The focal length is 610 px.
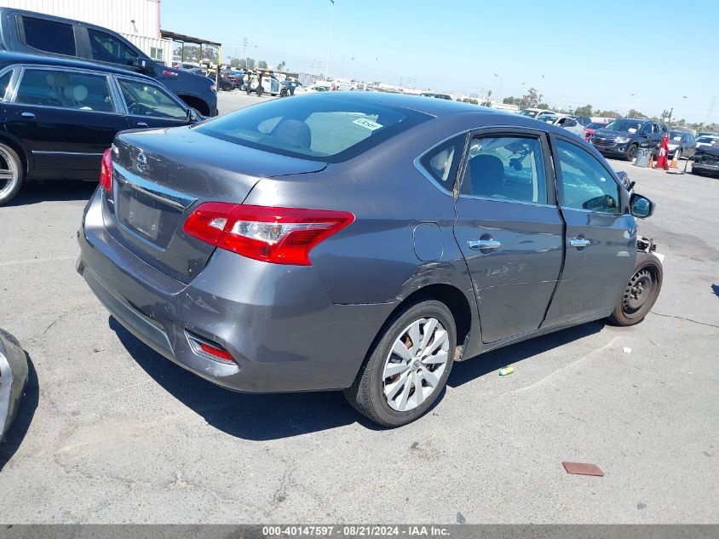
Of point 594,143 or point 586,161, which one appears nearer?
point 586,161

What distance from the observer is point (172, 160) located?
2956mm

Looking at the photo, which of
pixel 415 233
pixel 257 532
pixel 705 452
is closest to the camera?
pixel 257 532

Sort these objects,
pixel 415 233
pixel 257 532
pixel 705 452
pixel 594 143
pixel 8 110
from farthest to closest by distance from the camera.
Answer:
pixel 594 143
pixel 8 110
pixel 705 452
pixel 415 233
pixel 257 532

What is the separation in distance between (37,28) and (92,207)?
8397 mm

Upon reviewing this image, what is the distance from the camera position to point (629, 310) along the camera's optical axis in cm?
560

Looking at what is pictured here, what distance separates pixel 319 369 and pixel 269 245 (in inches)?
26.5

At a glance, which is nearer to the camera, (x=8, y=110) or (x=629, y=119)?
(x=8, y=110)

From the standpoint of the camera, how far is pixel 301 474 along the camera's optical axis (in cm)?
295

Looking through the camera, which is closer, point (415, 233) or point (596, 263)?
point (415, 233)

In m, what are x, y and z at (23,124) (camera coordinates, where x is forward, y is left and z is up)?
(6.59, 3.62, 1.56)

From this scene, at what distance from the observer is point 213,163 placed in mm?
2842

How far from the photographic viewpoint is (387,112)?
11.9 feet

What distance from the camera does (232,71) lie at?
48.7 metres

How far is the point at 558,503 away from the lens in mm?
3007

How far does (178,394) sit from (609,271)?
3261mm

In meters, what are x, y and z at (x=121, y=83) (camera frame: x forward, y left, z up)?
(7.63, 2.97, 2.33)

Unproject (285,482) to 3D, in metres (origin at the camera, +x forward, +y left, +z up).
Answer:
(2.87, 0.35, -1.00)

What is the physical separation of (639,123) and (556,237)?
25417mm

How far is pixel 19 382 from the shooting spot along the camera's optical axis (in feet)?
9.47

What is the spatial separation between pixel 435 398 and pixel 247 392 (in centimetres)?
127

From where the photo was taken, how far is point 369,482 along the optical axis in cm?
296

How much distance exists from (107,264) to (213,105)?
419 inches
